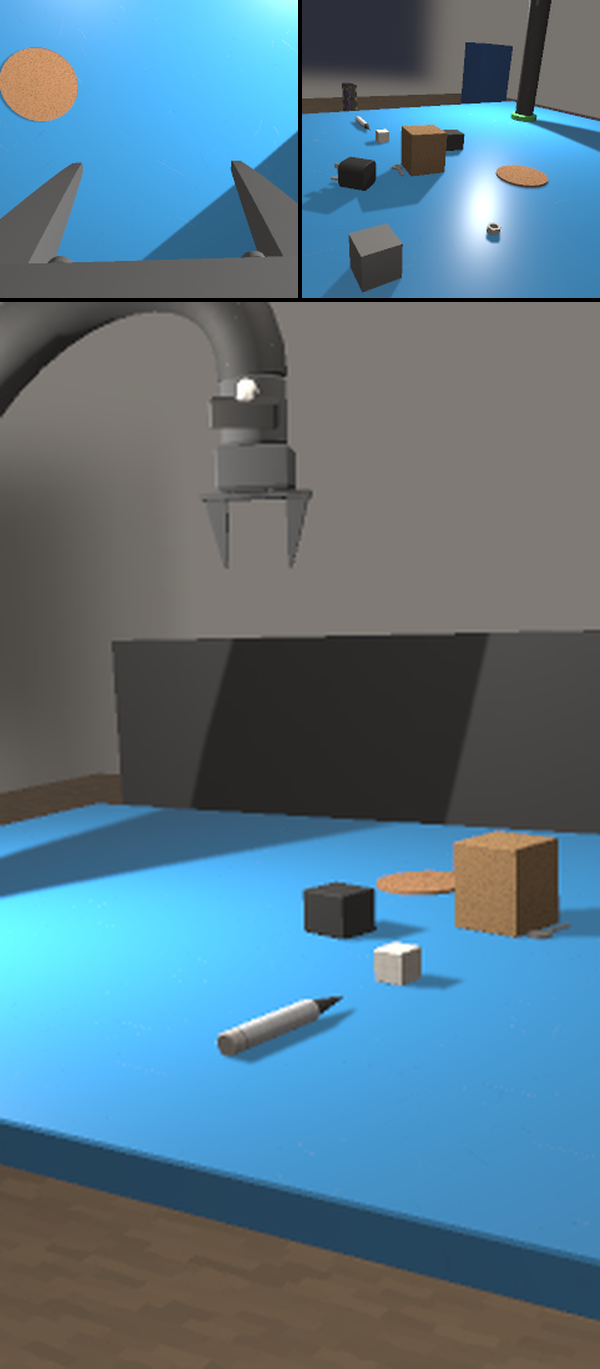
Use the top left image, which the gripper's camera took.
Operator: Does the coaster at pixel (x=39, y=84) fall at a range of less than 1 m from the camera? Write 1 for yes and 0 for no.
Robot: 1
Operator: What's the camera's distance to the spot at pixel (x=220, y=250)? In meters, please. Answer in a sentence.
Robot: The camera is separated from the spot at pixel (x=220, y=250) by 0.560 m.
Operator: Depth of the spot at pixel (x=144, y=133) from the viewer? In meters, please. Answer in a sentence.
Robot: The distance from the camera to the spot at pixel (x=144, y=133) is 0.475 m.
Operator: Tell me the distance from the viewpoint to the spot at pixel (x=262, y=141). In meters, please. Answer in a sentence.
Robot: The spot at pixel (x=262, y=141) sits 0.479 m from the camera.
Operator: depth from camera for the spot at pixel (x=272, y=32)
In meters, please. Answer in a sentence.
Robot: Measured from the camera, the spot at pixel (x=272, y=32) is 0.413 m away.
